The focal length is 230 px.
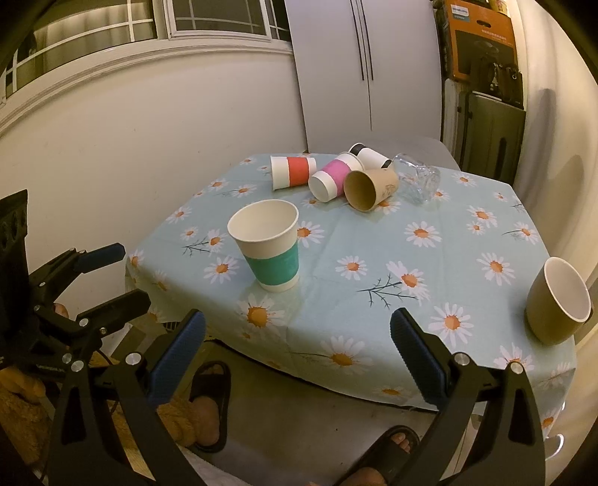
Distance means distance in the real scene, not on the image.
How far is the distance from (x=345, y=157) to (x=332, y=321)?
0.301 meters

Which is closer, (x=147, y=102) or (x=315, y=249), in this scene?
(x=315, y=249)

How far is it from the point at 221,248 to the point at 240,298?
0.375ft

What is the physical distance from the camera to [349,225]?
1.159 ft

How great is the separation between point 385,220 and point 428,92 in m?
1.365

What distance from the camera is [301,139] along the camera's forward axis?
63.77 inches

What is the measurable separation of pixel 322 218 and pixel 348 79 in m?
1.396

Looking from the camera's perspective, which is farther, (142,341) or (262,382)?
(142,341)

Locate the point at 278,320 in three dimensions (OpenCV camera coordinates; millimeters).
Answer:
(-19, 80, 244)

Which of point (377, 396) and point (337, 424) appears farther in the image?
point (337, 424)

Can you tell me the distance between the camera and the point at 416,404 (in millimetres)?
223

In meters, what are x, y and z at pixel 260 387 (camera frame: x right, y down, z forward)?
(-0.099, 0.385, 0.549)

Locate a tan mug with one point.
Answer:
(559, 300)

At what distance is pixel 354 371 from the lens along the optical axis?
21.7 centimetres

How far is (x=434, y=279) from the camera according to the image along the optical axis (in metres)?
0.246

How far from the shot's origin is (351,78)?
119.3cm

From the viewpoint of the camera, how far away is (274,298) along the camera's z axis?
0.875 feet

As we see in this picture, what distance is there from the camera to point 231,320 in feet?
0.906
